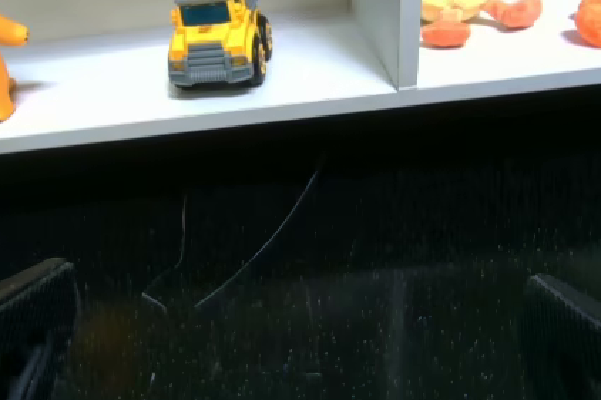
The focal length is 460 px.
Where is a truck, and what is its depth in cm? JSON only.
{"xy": [221, 47], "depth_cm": 30.1}
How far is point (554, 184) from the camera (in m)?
0.34
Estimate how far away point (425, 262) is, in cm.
29.4
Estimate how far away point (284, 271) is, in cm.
30.3
